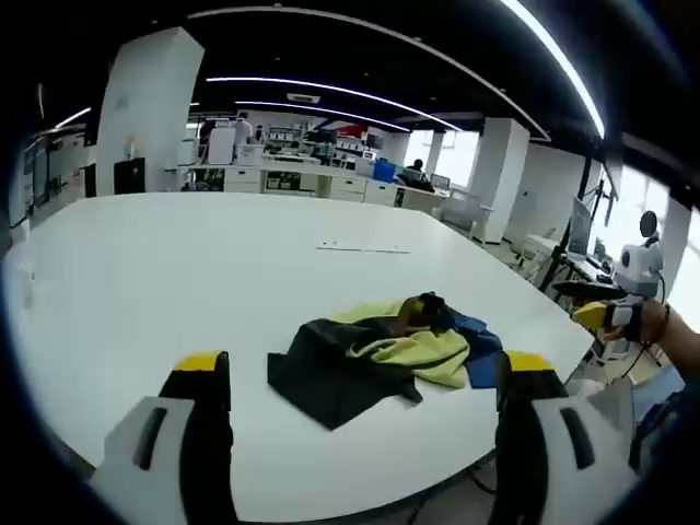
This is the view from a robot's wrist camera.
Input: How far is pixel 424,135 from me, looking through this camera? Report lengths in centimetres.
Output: approx. 582.0 centimetres
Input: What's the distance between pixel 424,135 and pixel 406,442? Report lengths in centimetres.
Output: approx. 700.0 centimetres
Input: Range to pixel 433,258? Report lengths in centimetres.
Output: approx. 71.3 centimetres
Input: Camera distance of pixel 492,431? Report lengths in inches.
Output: approx. 8.0 inches
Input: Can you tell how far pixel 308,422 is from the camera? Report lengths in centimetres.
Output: approx. 20.3 centimetres
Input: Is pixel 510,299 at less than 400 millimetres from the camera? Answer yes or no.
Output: no
